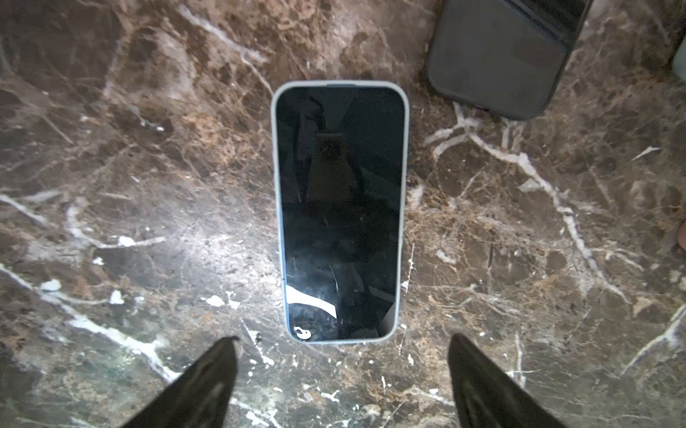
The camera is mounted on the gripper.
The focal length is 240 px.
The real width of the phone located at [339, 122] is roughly 7.5 cm.
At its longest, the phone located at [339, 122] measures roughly 15.2 cm.
